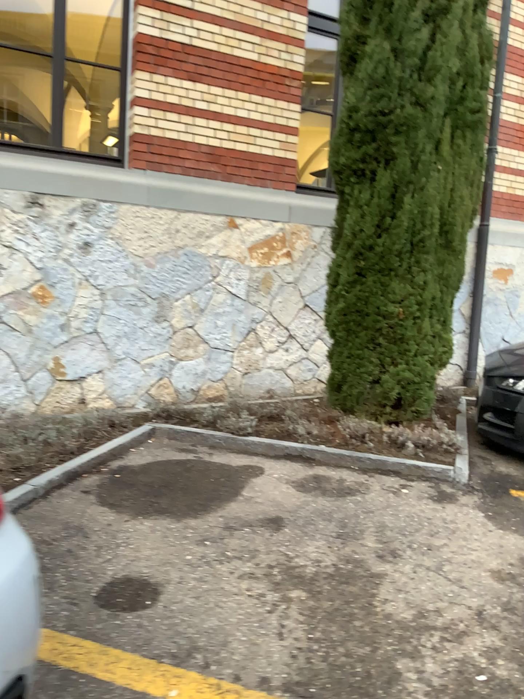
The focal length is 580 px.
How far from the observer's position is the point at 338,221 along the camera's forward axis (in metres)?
4.20

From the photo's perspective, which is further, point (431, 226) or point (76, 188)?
point (76, 188)

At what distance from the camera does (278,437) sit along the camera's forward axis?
4410 millimetres

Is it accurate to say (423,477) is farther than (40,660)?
Yes

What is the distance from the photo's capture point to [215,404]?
4.71 metres

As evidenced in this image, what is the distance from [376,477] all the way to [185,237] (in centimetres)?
253

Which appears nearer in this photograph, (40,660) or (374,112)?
(40,660)

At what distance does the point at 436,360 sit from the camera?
13.8 feet

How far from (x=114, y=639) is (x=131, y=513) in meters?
1.03

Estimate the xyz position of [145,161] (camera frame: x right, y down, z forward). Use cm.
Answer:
(-96, -150, 478)

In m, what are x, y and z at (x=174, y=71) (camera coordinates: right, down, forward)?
(-0.72, -2.26, 4.82)

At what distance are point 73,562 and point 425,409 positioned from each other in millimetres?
2715

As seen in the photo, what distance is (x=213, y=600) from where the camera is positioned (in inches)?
91.7

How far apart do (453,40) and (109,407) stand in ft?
11.8

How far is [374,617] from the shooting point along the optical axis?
2275 millimetres

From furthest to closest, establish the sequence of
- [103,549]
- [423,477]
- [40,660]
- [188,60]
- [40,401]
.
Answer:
[188,60] → [40,401] → [423,477] → [103,549] → [40,660]

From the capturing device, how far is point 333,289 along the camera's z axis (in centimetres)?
425

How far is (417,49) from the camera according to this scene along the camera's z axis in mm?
3814

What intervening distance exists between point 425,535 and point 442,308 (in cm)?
176

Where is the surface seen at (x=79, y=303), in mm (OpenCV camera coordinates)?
(-1447, -308, 4590)

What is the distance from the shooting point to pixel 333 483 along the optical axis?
12.0 ft

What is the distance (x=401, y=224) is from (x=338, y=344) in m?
0.96

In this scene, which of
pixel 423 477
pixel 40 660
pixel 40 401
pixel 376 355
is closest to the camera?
pixel 40 660
